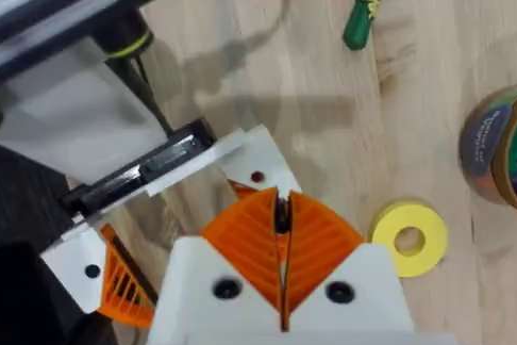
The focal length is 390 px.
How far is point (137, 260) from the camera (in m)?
0.45
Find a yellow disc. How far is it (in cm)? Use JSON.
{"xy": [405, 214], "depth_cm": 44.1}
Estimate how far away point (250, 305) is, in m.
0.13
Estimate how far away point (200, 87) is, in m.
0.42
